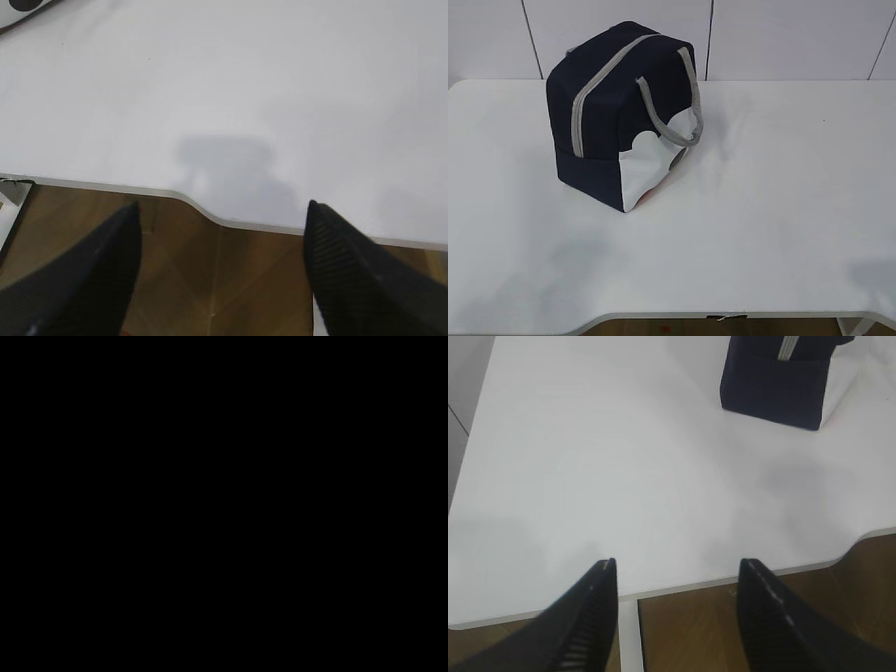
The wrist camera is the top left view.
Operator: Would you need to slide right to line up with the curved cut-out @ 202,206?
Robot: Nope
